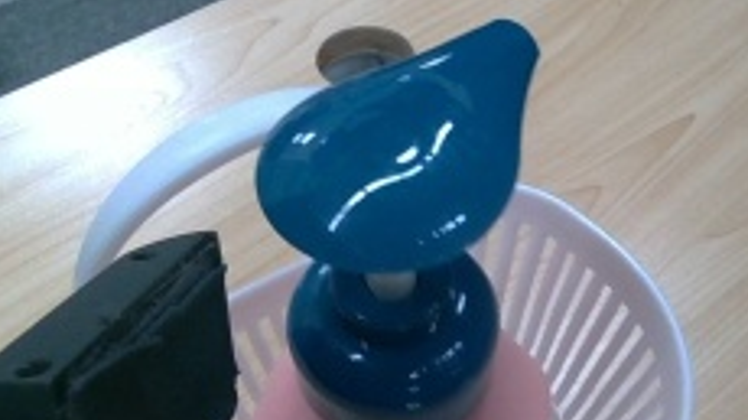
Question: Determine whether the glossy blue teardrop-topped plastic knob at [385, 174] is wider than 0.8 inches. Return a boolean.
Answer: True

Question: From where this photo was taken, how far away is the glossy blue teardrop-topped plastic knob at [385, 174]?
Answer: 3 inches

